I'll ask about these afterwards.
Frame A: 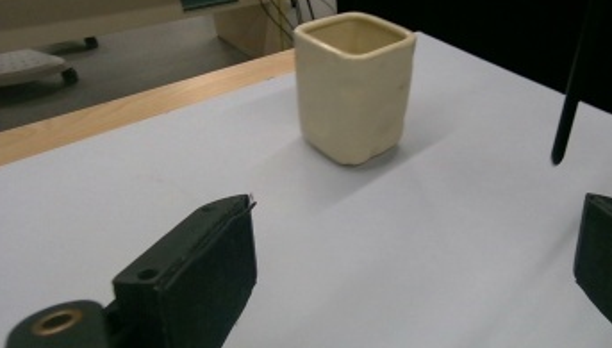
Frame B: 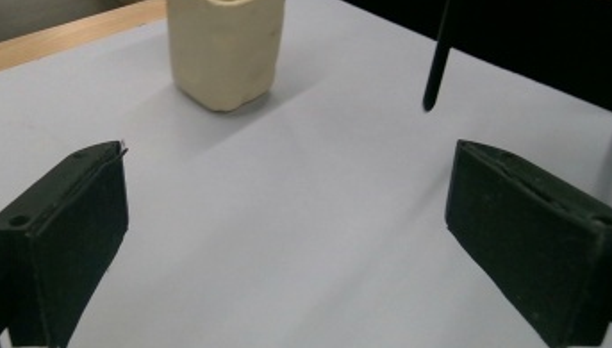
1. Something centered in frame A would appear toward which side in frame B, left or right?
left
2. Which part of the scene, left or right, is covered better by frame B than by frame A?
right
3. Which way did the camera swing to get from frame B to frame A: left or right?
left
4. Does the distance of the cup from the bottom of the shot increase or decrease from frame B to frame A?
decrease
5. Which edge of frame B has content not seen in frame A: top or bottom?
bottom
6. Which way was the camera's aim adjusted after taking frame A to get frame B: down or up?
down
